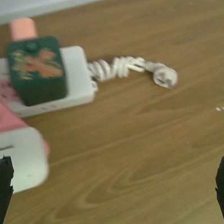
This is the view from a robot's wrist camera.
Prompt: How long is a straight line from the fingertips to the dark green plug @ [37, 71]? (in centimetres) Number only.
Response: 15.9

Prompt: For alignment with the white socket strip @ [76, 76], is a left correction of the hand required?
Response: Yes

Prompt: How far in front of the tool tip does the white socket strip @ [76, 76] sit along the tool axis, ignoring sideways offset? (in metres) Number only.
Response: 0.197

